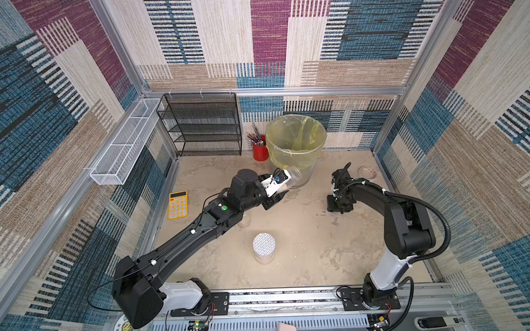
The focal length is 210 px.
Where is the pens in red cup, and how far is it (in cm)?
(258, 141), 104.5 cm
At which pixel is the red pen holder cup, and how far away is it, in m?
(260, 154), 1.178 m
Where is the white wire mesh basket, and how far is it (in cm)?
(146, 113), 93.4 cm
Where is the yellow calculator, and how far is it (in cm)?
(178, 201), 100.9 cm
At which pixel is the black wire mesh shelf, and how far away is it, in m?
(198, 124), 1.123 m
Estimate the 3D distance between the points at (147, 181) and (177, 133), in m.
0.314
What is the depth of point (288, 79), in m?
0.934
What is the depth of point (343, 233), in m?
0.918
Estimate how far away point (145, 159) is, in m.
0.982
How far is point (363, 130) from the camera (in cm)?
117.2
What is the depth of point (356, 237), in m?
0.907
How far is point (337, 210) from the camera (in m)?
0.866
